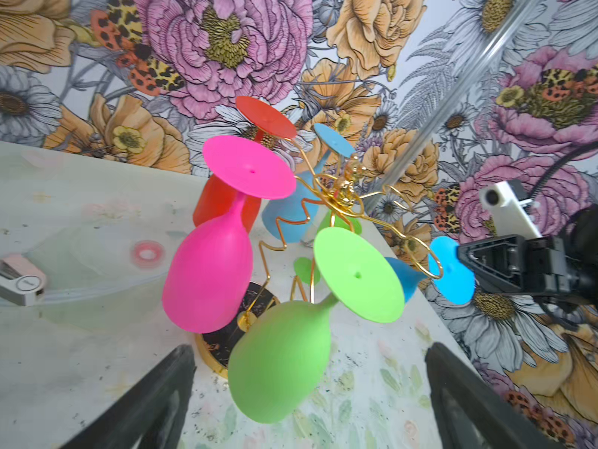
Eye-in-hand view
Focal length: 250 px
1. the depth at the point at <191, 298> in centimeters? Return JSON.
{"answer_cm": 23.9}
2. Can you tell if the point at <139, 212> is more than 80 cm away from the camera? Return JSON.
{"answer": false}
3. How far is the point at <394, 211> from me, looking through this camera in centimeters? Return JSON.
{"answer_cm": 99.1}
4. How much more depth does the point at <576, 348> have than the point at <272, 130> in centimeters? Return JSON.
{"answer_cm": 30.9}
